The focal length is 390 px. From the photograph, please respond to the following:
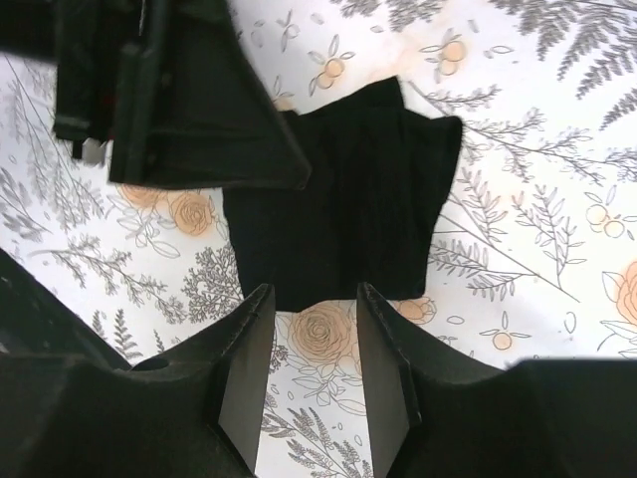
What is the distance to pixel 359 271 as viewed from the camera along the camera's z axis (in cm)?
20.8

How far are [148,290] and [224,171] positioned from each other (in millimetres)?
130

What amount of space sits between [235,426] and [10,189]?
0.289 metres

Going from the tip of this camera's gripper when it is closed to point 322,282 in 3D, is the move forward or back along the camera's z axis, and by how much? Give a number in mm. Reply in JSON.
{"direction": "forward", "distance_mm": 66}

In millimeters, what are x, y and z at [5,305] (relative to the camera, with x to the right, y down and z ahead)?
(-235, 46, 290)

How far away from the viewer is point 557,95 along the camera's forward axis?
7.24 inches

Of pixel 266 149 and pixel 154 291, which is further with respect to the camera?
pixel 154 291

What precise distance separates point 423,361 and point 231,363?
0.124ft

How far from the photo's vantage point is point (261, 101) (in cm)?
15.2

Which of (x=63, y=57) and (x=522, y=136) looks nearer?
(x=63, y=57)

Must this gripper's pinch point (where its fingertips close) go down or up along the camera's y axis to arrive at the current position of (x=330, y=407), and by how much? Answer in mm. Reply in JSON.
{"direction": "down", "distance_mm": 79}

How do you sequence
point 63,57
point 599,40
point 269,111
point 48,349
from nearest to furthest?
point 63,57 → point 269,111 → point 599,40 → point 48,349

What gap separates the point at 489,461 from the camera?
4.2cm

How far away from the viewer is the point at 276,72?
21.6 cm

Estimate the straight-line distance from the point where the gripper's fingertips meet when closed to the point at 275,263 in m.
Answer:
0.074

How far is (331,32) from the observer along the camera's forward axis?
206 mm

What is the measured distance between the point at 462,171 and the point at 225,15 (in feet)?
0.435

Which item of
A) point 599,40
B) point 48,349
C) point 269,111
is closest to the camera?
point 269,111

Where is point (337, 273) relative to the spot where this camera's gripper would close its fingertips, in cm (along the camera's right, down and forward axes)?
(1.2, -0.3, 6.3)

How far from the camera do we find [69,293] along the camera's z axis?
272mm

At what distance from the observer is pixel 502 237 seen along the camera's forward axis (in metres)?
0.198

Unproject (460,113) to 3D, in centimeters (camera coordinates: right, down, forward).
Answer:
(7.1, -6.5, 19.6)

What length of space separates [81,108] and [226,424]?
108 mm

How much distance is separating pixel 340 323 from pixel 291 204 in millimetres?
73

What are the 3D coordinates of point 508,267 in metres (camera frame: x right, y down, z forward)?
(0.097, 0.012, 0.198)

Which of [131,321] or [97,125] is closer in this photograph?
[97,125]

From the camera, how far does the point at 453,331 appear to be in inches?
8.23
